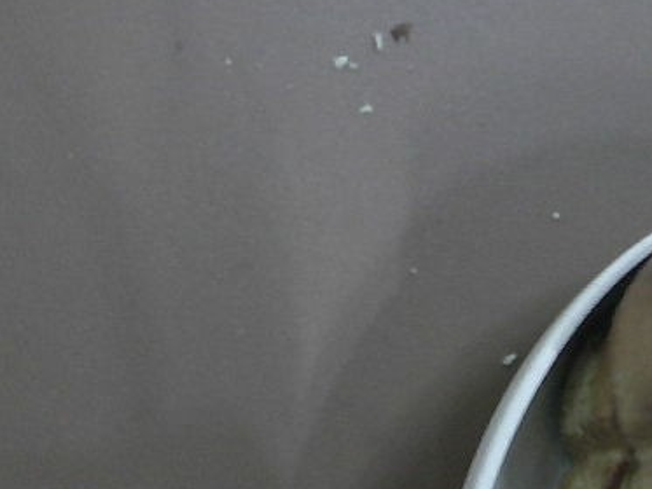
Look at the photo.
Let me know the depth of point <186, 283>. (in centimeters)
Close to 16.5 centimeters.
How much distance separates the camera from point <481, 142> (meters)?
That's 0.190 meters.
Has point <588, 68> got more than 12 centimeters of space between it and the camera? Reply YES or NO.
YES
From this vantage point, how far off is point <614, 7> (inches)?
8.1 inches from the camera.
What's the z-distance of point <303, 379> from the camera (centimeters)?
It's roughly 17.2 centimeters from the lens.
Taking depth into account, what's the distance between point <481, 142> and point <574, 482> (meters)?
approx 0.079 meters
